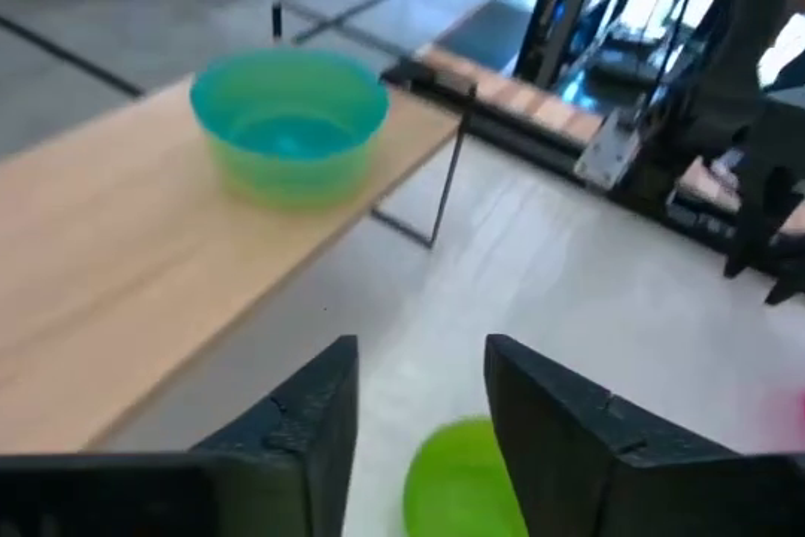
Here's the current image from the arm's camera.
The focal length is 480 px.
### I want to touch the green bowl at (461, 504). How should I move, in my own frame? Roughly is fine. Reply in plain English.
Travel 5 centimetres to the right, 22 centimetres down and 17 centimetres forward.

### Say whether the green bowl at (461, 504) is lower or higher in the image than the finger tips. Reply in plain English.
In the image, the green bowl at (461, 504) appears lower than the finger tips.

